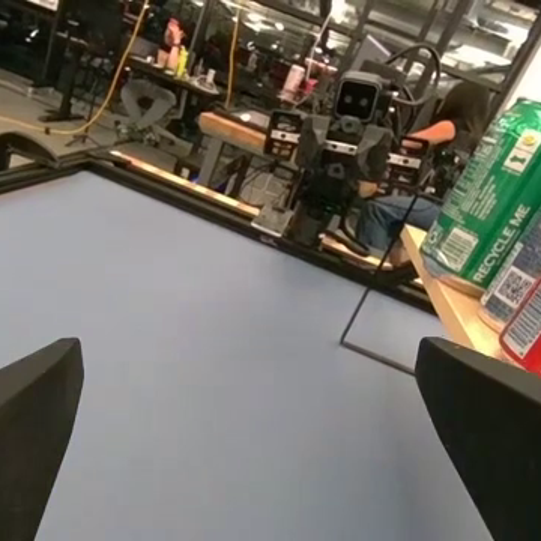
**How far am I from the green can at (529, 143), measured at the fingertips?
(A) 0.452 m
(B) 0.126 m
(C) 0.295 m
(D) 0.193 m**
(C) 0.295 m

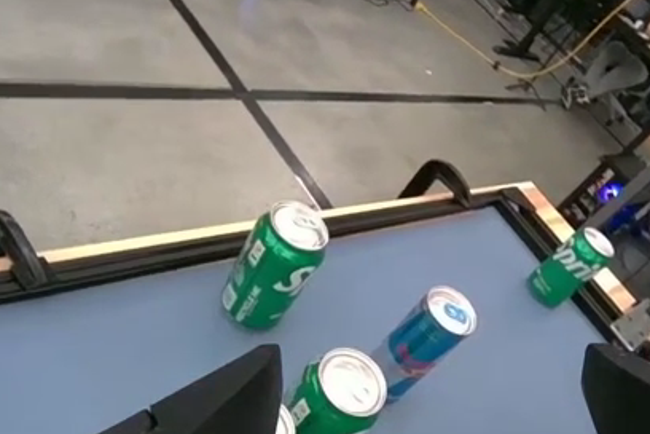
**How far am I from the blue can, measured at the fingertips?
(A) 0.609 m
(B) 0.341 m
(C) 0.191 m**
(B) 0.341 m

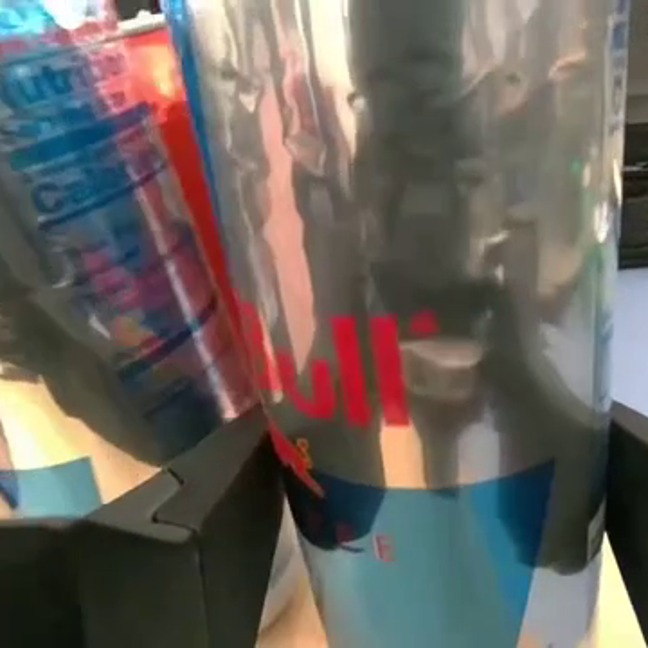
**How far am I from the can at (409, 134), measured at the fingertips?
(A) 0.030 m
(B) 0.063 m
(C) 0.015 m
(D) 0.132 m**
(B) 0.063 m

